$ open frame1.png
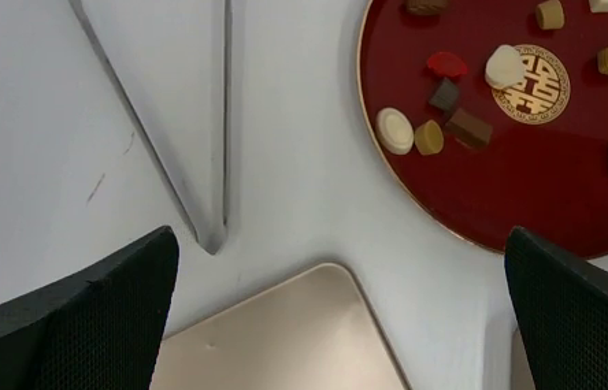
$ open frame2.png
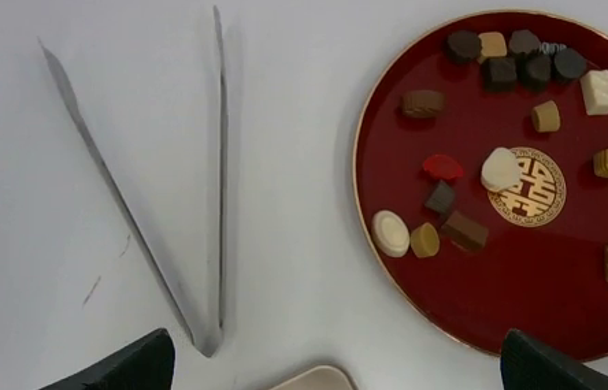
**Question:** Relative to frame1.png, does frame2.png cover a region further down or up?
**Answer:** up

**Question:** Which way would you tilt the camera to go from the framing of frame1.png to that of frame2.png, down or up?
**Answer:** up

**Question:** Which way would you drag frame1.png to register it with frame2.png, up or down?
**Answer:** down

